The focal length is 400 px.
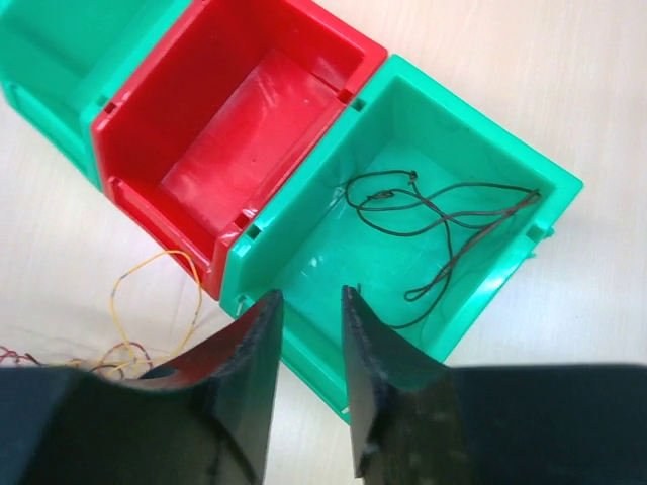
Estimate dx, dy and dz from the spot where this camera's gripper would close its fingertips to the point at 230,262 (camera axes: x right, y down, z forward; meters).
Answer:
(-0.047, -0.010, 0.072)

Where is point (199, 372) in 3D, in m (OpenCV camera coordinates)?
(-0.023, 0.024, 0.074)

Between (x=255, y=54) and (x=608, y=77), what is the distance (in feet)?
0.831

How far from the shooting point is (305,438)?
0.273 metres

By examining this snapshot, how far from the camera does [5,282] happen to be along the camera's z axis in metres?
0.323

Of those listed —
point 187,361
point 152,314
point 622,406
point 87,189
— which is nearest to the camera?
point 622,406

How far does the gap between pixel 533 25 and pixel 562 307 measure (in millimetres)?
204

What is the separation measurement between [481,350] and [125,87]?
0.280m

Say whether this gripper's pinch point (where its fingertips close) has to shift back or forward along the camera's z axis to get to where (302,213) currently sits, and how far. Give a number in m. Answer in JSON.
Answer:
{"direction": "forward", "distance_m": 0.091}

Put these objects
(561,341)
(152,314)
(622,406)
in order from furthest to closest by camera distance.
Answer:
(152,314), (561,341), (622,406)

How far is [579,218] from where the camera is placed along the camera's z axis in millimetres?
266

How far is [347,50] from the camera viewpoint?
0.228 meters

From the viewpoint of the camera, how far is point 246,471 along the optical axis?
0.080m

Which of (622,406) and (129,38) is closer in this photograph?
(622,406)

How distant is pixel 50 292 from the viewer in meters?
0.316

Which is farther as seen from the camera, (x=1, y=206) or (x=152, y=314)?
(x=1, y=206)

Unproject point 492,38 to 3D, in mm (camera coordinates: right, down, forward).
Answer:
(124, -153, 292)

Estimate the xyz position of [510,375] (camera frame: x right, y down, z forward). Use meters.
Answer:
(0.015, 0.011, 0.033)

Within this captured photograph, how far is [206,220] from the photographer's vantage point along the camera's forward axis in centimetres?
30.1

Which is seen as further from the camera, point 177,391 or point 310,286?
point 310,286

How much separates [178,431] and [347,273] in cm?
23.2

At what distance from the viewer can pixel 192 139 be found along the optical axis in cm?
30.8

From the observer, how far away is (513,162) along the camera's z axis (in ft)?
0.668

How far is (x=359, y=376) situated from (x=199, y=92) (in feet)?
0.857

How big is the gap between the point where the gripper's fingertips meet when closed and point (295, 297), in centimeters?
13.7

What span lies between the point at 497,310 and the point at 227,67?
10.03 inches

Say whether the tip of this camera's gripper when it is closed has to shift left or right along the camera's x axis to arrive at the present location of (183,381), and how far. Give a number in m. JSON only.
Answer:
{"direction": "left", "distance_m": 0.018}
